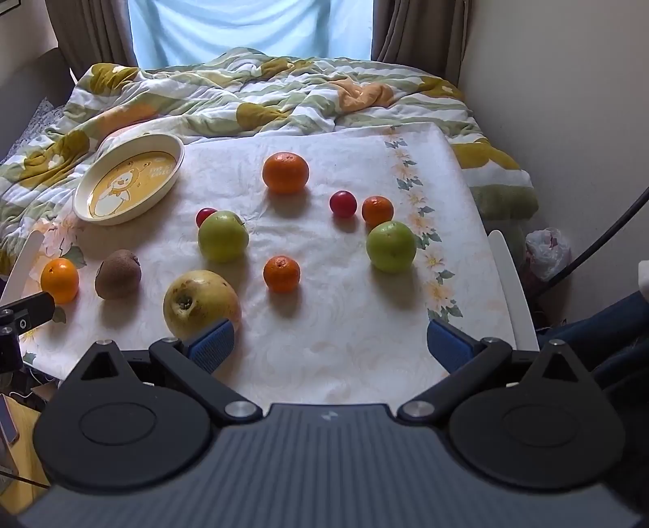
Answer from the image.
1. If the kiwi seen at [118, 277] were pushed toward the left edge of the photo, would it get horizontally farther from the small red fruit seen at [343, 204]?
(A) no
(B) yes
B
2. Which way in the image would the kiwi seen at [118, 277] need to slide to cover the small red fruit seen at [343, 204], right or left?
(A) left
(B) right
B
